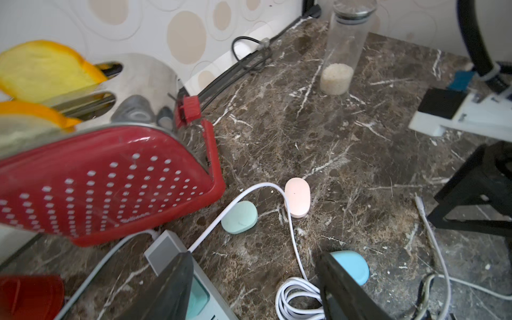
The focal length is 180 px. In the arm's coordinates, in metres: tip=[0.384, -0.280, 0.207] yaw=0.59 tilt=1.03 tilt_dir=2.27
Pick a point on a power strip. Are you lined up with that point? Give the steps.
Power strip: at (208, 307)
Spot straight below the gripper: (277, 270)
Gap right in the picture ≈ -0.088 m
Gap up in the picture ≈ -0.038 m
Picture right, in the arm's axes = (cos(yaw), sin(yaw)) = (cos(0.59), sin(0.59)) = (0.831, 0.556)
Picture up, in the arm's axes = (-sin(yaw), cos(yaw)) = (-0.556, 0.831)
Move = gap right * picture right + gap up * picture up = -0.088 * (0.831, 0.556) + (-0.038) * (-0.556, 0.831) = (-0.052, -0.081) m
Target = tip + move = (0.384, -0.280) + (-0.052, -0.081) = (0.332, -0.361) m
Distance to move = sqrt((-0.052)^2 + (-0.081)^2) = 0.096 m
Lined up (within 0.02 m)? 0.096 >= 0.02, so no
